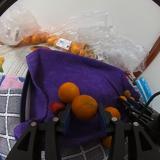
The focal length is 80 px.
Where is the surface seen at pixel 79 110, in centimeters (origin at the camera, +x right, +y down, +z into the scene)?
(-0.1, 4.0, 9.6)

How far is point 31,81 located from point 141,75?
0.77 meters

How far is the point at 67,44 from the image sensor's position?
26.1 cm

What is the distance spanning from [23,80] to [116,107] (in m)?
0.24

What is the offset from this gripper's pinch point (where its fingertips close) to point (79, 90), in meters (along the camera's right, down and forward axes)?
(-0.009, -0.020, 0.045)

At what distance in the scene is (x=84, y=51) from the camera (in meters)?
0.29

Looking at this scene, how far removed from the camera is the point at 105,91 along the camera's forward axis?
0.21m

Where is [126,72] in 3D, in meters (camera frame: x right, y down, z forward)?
(0.250, -0.043, 0.354)

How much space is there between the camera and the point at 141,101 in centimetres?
26.5

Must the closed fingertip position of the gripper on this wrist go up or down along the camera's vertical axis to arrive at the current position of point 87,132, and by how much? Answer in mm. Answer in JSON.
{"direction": "down", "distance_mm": 50}

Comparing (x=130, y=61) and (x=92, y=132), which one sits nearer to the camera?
(x=92, y=132)

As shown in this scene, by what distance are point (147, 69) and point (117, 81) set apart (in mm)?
493

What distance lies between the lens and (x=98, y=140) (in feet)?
0.36

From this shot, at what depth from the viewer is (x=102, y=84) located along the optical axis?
22.7 cm

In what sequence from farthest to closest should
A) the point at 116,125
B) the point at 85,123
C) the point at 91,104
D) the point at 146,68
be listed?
the point at 146,68, the point at 85,123, the point at 91,104, the point at 116,125

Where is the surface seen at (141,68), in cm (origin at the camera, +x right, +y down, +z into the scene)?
(41.9, -9.1, 38.8)

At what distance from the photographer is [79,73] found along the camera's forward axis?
0.21 m

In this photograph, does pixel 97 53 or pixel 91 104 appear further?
pixel 97 53

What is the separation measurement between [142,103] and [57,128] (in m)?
0.23

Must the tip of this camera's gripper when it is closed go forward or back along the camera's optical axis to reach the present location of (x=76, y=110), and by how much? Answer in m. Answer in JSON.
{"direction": "back", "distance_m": 0.029}

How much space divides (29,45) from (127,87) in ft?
1.36

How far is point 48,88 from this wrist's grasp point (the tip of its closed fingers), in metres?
0.08

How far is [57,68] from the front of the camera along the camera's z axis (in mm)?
188

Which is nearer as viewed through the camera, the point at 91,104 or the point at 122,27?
the point at 91,104

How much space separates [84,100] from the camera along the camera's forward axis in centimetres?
10.2

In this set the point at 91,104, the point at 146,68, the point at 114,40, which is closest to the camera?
the point at 91,104

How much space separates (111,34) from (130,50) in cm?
11.0
